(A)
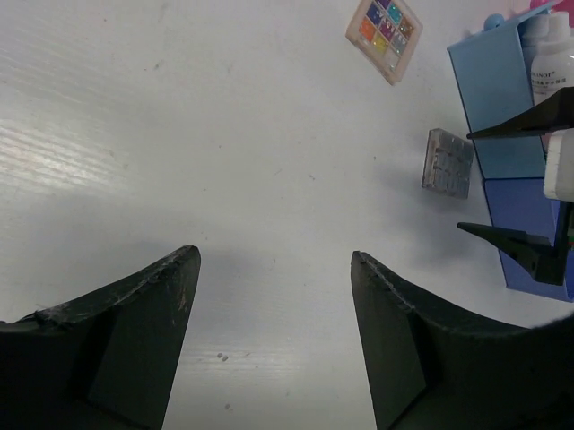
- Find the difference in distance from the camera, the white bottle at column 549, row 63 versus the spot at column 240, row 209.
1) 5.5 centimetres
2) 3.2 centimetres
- 1
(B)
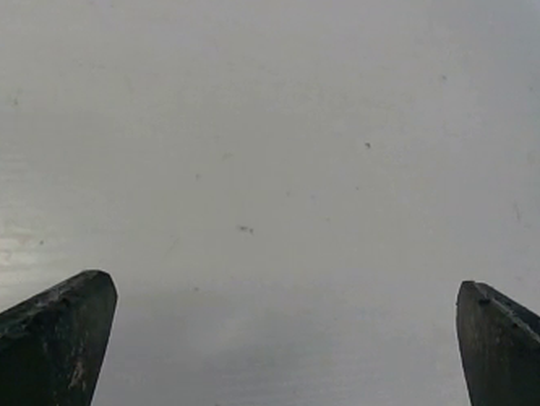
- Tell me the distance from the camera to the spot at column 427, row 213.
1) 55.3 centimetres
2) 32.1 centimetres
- 2
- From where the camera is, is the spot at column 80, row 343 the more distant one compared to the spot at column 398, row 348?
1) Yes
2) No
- 2
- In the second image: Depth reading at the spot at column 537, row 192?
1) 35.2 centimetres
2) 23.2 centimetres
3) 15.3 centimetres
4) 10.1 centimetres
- 1
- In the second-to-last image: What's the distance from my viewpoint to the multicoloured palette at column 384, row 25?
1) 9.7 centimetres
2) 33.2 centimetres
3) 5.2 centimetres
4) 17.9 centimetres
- 2
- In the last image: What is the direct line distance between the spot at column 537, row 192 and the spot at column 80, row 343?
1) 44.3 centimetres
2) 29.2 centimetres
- 2
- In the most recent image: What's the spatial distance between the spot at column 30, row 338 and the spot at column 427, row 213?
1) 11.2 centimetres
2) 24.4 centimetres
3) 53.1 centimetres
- 2
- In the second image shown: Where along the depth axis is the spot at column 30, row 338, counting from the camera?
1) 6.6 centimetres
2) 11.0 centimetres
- 2
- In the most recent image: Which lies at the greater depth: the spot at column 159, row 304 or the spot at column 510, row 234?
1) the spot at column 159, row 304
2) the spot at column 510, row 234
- 2
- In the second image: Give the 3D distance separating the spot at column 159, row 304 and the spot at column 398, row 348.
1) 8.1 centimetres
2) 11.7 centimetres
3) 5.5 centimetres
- 2
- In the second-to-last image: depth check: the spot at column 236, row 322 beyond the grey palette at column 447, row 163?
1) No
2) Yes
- 1
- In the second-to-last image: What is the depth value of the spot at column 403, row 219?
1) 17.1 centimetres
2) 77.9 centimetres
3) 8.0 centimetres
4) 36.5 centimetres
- 4
